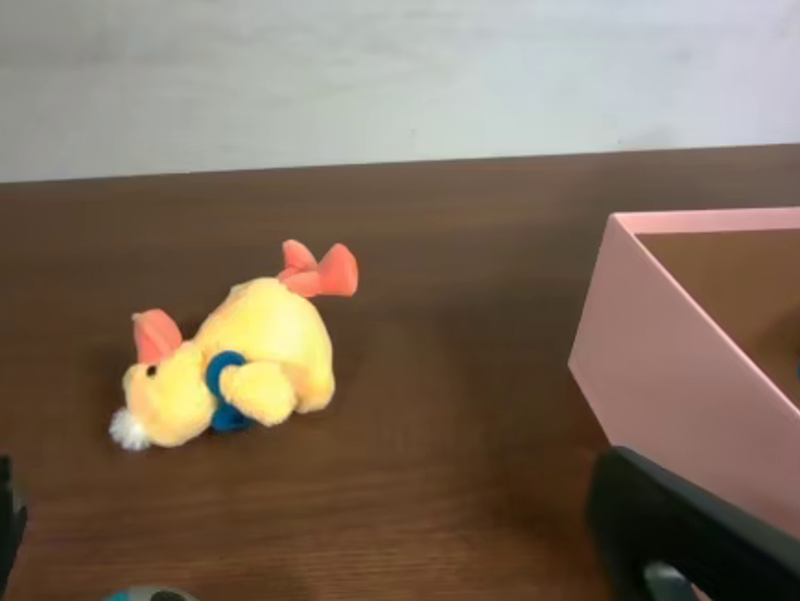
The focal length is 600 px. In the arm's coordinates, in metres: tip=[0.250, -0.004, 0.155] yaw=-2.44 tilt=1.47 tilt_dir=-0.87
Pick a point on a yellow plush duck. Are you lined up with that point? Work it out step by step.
Yellow plush duck: pixel (223, 380)
Spot straight below the gripper: below the image
Gap right in the image: about -0.045 m
Gap up in the image: about 0.159 m
Image right, in the arm's axes = (cos(yaw), sin(yaw)) = (cos(-2.44), sin(-2.44)) = (-0.764, -0.645)
Image up, in the arm's axes = (-sin(yaw), cos(yaw)) = (0.645, -0.764)
Move = gap right * image right + gap up * image up = -0.045 * (-0.764, -0.645) + 0.159 * (0.645, -0.764) = (0.137, -0.092) m
New position = tip + move = (0.250, -0.004) + (0.137, -0.092) = (0.387, -0.096) m
Distance to move = sqrt(0.137^2 + (-0.092)^2) = 0.165 m
Lined up (within 0.02 m)? 0.165 >= 0.02, so no
